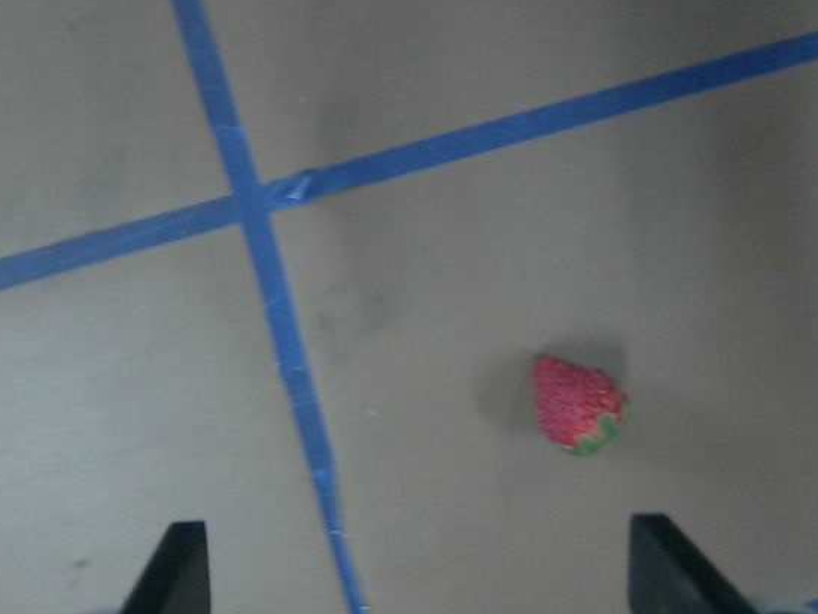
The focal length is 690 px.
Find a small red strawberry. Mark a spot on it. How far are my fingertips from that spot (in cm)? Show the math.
Where the fingertips would meet: at (413, 533), depth ≈ 16.0 cm
Small red strawberry: at (583, 407), depth ≈ 23.5 cm
Forward = object depth − fingertip depth = 23.5 − 16.0 = 7.5 cm
Right of the fingertips ≈ 6.3 cm
Down from the fingertips ≈ -1.6 cm
Distance = √(forward² + right² + down²) = √(7.5² + 6.3² + (-1.6)²) = 9.9 cm
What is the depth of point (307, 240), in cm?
23.7
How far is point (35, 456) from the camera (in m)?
0.24
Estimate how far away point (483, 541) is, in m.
0.27
